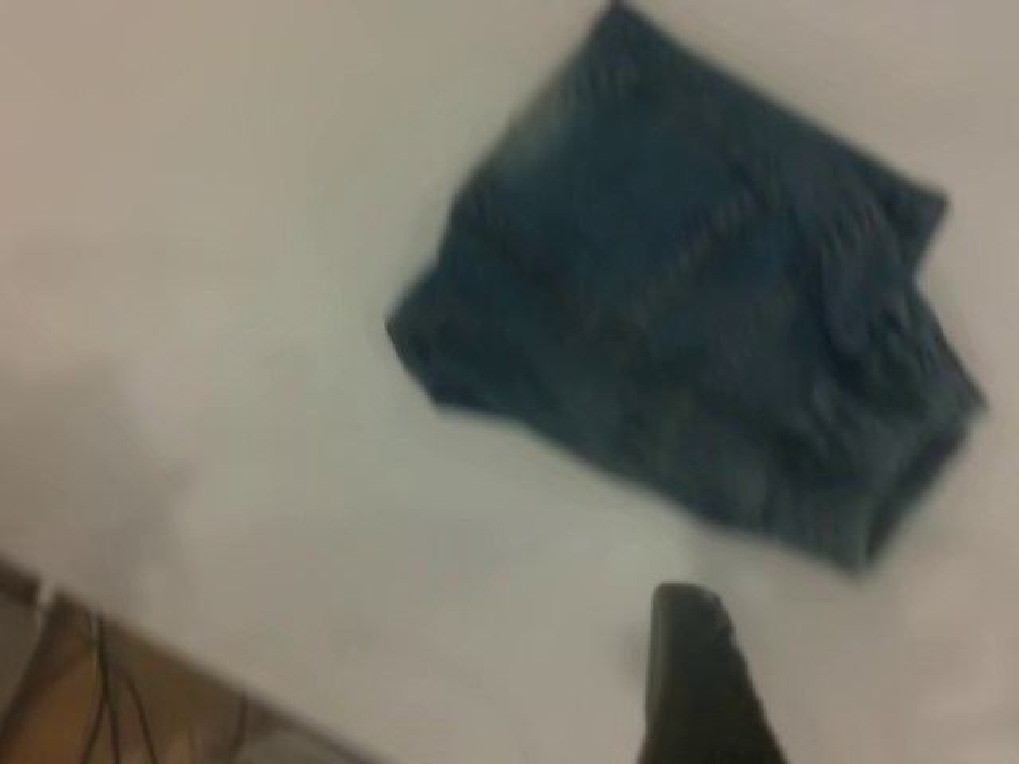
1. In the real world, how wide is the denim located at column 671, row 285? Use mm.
284 millimetres
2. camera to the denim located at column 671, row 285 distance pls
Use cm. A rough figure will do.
49 centimetres
